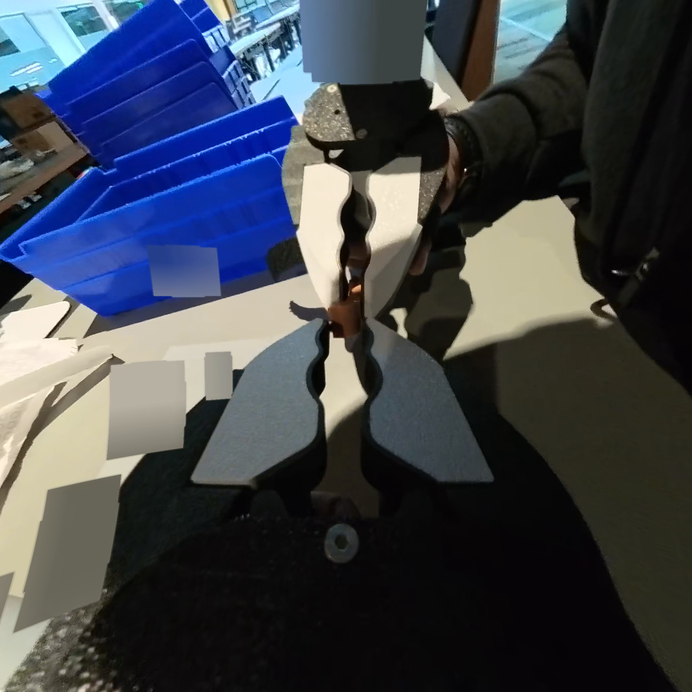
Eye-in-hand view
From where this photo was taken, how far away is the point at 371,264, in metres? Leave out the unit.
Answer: 0.14
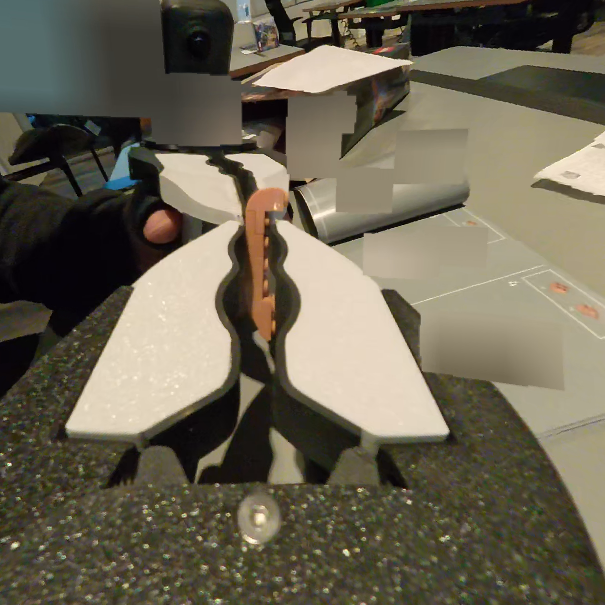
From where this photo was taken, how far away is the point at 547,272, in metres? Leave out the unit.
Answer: 0.26
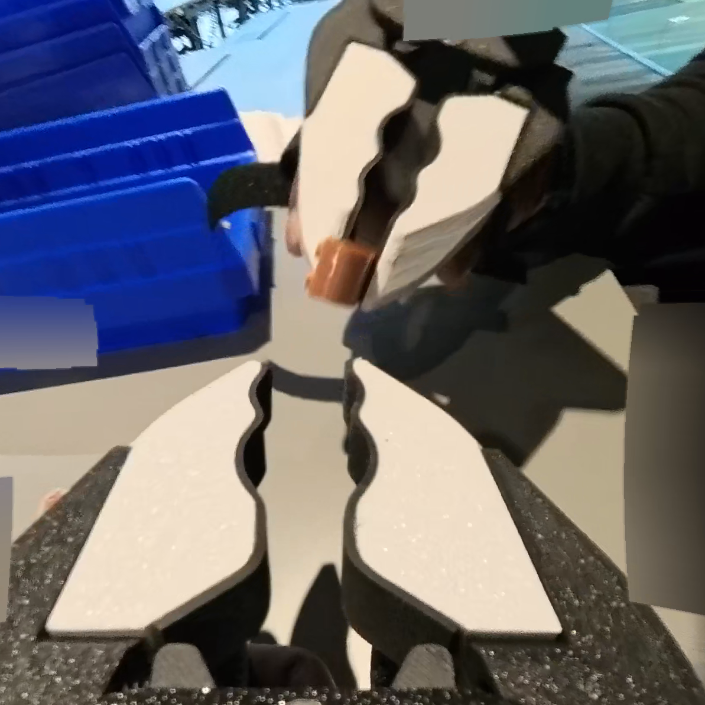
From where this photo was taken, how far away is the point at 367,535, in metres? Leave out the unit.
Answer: 0.07
